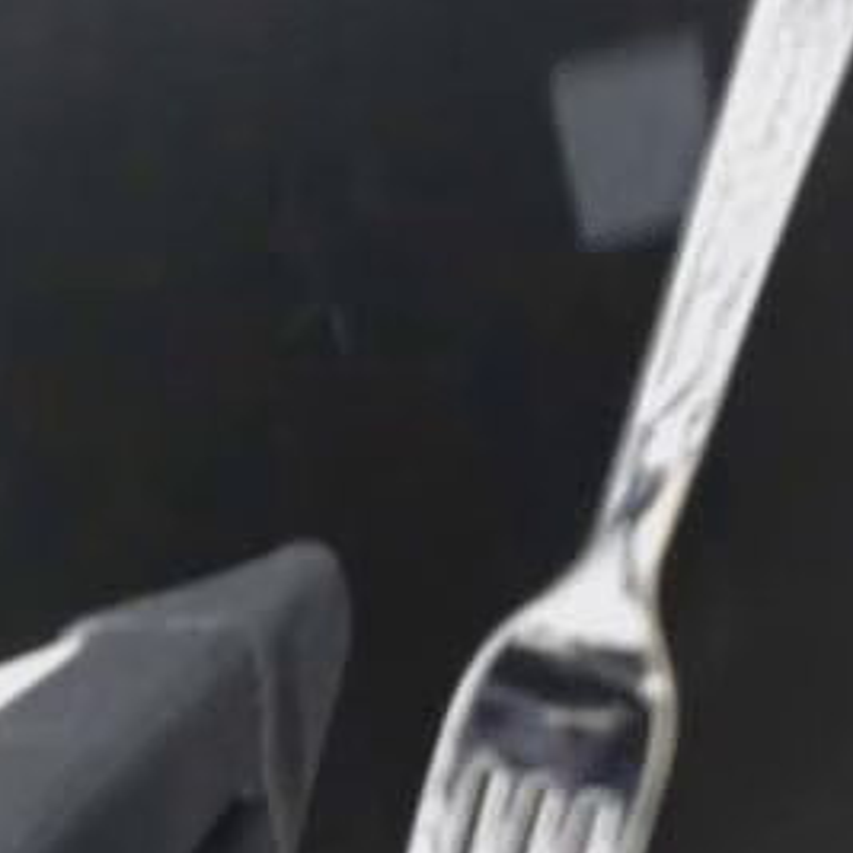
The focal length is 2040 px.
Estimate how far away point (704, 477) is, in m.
0.250
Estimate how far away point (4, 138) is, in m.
0.241
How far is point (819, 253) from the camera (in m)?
0.250
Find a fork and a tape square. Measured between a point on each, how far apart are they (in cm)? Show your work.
Fork: pixel (608, 666), depth: about 24.9 cm
Tape square: pixel (630, 138), depth: about 24.7 cm
Offset in the image plane: about 6.4 cm
Depth offset = 24.9 - 24.7 = 0.2 cm
Total distance = sqrt(offset in the image plane^2 + depth offset^2) = sqrt(6.4^2 + 0.2^2) = 6.4 cm
